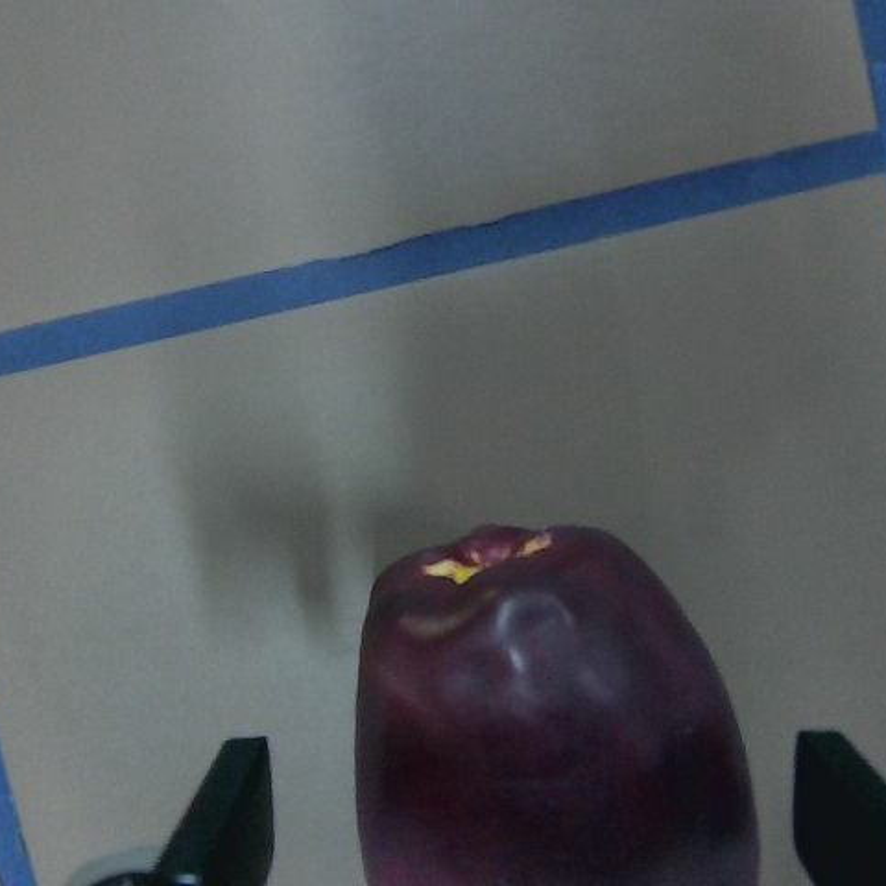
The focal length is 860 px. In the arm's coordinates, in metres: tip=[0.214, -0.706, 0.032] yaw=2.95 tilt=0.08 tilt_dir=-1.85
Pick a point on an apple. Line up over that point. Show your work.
Apple: pixel (552, 722)
Going straight down, the gripper lands at: (527, 753)
Offset right in the image ~ 0.004 m
Offset up in the image ~ 0.008 m
Image right, in the arm's axes = (cos(yaw), sin(yaw)) = (cos(2.95), sin(2.95)) = (-0.982, 0.190)
Image up, in the arm's axes = (-sin(yaw), cos(yaw)) = (-0.190, -0.982)
Move = offset right * image right + offset up * image up = 0.004 * (-0.982, 0.190) + 0.008 * (-0.190, -0.982) = (-0.005, -0.007) m
Goal = tip + move = (0.214, -0.706) + (-0.005, -0.007) = (0.209, -0.713) m
Length of the move = sqrt((-0.005)**2 + (-0.007)**2) = 0.009 m
Lined up already (within 0.02 m)? 0.009 < 0.02, so yes
